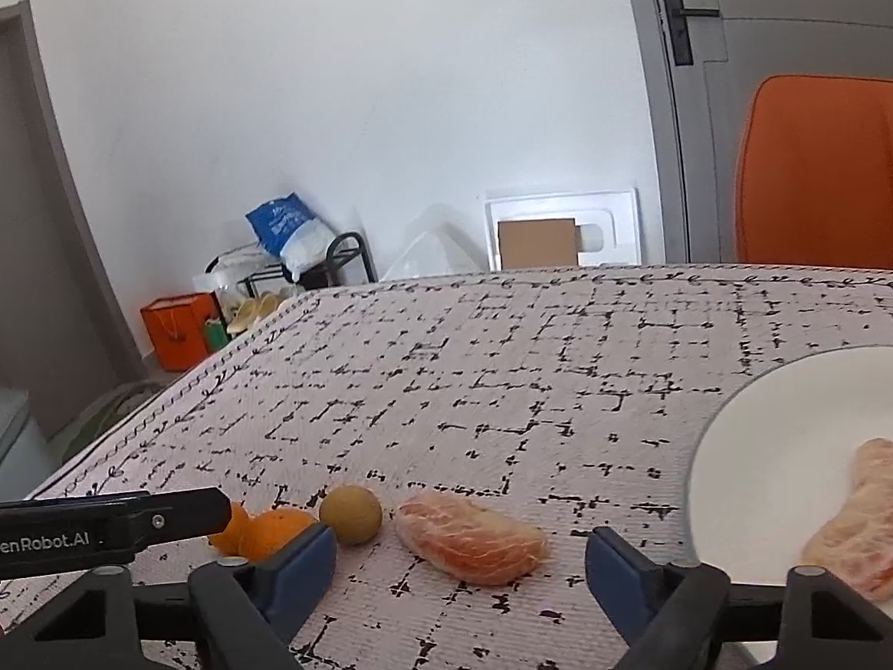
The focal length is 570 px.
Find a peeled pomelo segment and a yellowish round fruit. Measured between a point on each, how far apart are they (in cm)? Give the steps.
Peeled pomelo segment: at (471, 537), depth ≈ 20.6 cm
Yellowish round fruit: at (350, 514), depth ≈ 23.3 cm
Gap in the image plane ≈ 5.0 cm
Depth gap = 23.3 − 20.6 = 2.7 cm
Straight-line distance = √(gap in the image plane² + depth gap²) = √(5.0² + 2.7²) = 5.7 cm
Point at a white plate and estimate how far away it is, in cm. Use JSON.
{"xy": [786, 444], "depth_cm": 20.4}
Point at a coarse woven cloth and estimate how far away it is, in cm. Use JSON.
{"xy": [519, 382], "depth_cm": 32.1}
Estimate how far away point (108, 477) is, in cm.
32.8
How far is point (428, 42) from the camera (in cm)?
147.7
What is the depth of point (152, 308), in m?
2.289
